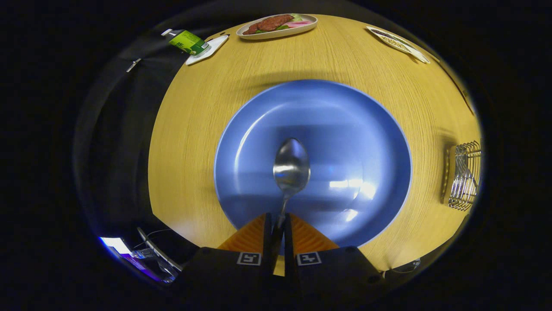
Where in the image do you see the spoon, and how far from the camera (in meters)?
[291,166], 0.138 meters

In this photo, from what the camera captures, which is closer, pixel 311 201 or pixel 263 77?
pixel 311 201

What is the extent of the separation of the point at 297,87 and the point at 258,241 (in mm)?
166

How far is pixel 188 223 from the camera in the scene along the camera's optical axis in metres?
0.212

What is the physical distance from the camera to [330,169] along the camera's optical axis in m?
0.140

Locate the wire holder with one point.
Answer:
(465, 175)

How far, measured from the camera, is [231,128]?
0.152 meters

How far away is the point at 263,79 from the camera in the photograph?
179mm

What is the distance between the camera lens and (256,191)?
6.28 inches

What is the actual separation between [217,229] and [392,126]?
280 mm

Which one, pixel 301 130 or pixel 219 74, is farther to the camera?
pixel 219 74

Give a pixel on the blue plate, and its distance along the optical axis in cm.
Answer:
(379, 129), 11.5 cm

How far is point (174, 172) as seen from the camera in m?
0.229

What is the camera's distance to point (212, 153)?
0.638 feet

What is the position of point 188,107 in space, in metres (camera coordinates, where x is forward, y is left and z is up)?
(0.229, 0.187, 0.127)

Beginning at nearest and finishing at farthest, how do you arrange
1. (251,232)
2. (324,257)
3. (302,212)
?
(324,257) < (251,232) < (302,212)

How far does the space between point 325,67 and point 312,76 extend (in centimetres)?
3.0

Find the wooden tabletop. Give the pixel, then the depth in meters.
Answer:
(189, 142), 0.215 meters

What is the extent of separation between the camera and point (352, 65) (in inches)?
5.44

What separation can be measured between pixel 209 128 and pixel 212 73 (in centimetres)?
15.9

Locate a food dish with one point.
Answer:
[277,25]

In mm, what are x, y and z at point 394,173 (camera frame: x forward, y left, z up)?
(109, -118, -14)

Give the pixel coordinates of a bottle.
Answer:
(186, 42)
